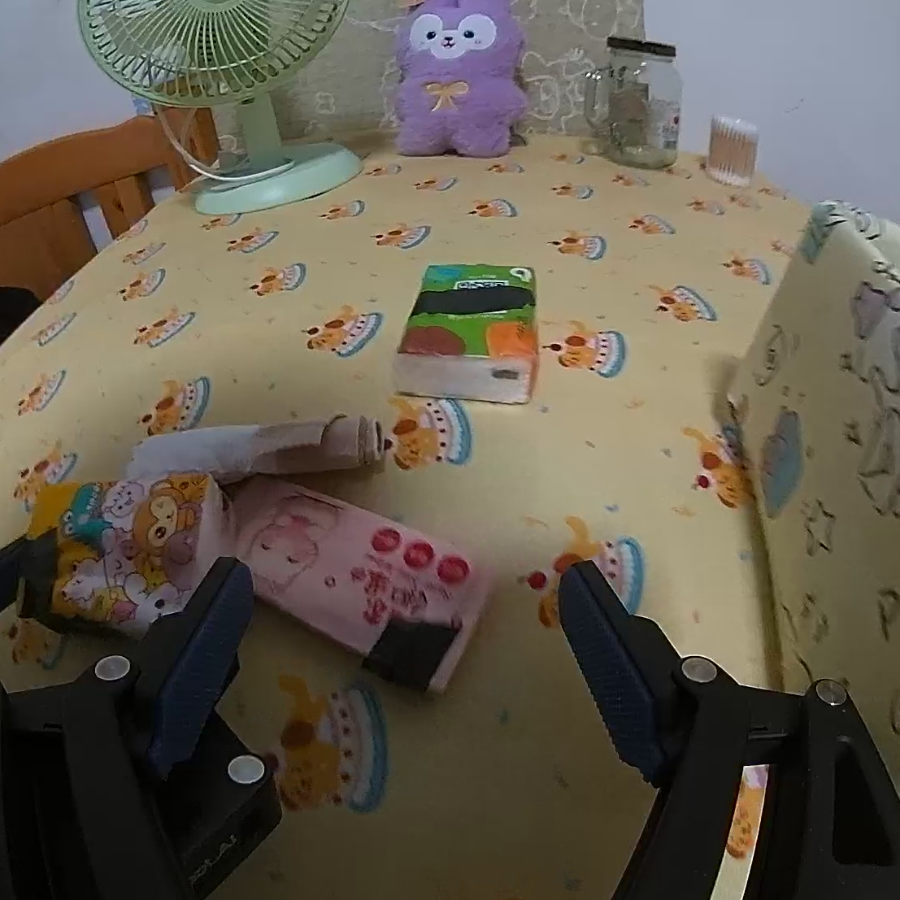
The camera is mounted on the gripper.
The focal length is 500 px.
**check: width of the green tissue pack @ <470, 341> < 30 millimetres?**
No.

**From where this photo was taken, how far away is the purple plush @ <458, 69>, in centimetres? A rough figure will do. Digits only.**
40

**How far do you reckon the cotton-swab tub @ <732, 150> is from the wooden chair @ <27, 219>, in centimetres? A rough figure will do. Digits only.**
106

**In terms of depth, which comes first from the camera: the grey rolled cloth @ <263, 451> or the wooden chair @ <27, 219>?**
grey rolled cloth

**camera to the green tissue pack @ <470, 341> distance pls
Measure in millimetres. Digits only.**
186

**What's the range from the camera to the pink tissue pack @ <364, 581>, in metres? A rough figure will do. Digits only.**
0.14

